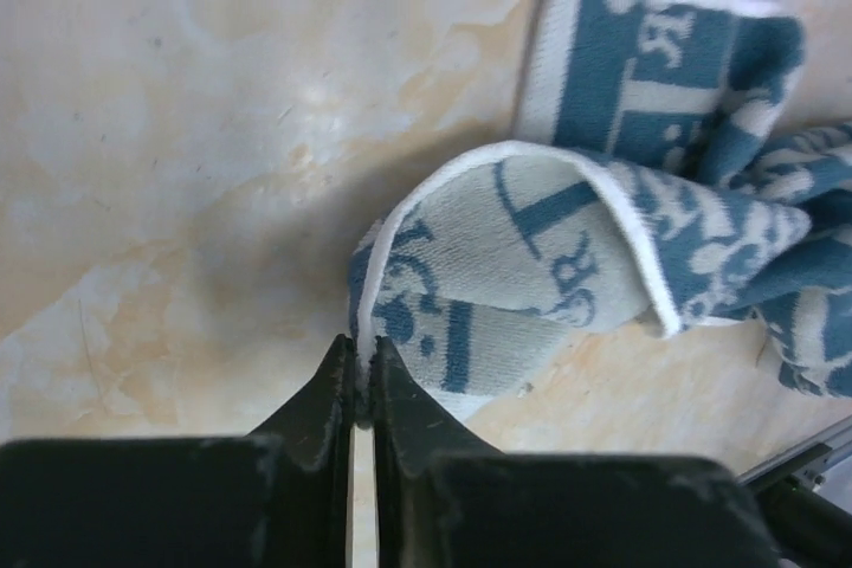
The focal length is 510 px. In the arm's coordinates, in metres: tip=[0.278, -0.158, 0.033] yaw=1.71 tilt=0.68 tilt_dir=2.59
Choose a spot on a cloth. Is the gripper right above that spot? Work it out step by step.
Cloth: pixel (646, 218)
Where the gripper would land: (337, 325)
Gap right in the image: about 0.097 m
Gap up in the image: about 0.033 m
Image right, in the arm's axes = (cos(yaw), sin(yaw)) = (cos(1.71), sin(1.71)) = (-0.139, 0.990)
Image up, in the arm's axes = (-sin(yaw), cos(yaw)) = (-0.990, -0.139)
Move = gap right * image right + gap up * image up = 0.097 * (-0.139, 0.990) + 0.033 * (-0.990, -0.139) = (-0.046, 0.091) m
Target = tip + move = (0.278, -0.158) + (-0.046, 0.091) = (0.232, -0.067) m
Distance to move = sqrt((-0.046)^2 + 0.091^2) = 0.102 m
Lined up (within 0.02 m)? 0.102 >= 0.02, so no
